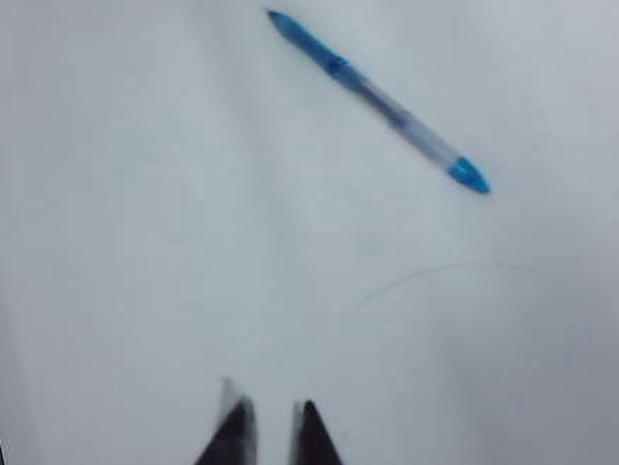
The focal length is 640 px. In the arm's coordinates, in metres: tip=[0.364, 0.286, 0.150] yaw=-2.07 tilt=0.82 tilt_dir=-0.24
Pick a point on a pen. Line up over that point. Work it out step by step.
Pen: pixel (440, 151)
Spot straight below the gripper: (425, 351)
Offset right in the image: about 0.009 m
Offset up in the image: about 0.086 m
Image right, in the arm's axes = (cos(yaw), sin(yaw)) = (cos(-2.07), sin(-2.07)) = (-0.479, -0.878)
Image up, in the arm's axes = (-sin(yaw), cos(yaw)) = (0.878, -0.479)
Move = offset right * image right + offset up * image up = 0.009 * (-0.479, -0.878) + 0.086 * (0.878, -0.479) = (0.071, -0.049) m
Target = tip + move = (0.364, 0.286) + (0.071, -0.049) = (0.435, 0.237) m
Distance to move = sqrt(0.071^2 + (-0.049)^2) = 0.086 m
Already lined up (within 0.02 m)? 0.086 >= 0.02, so no
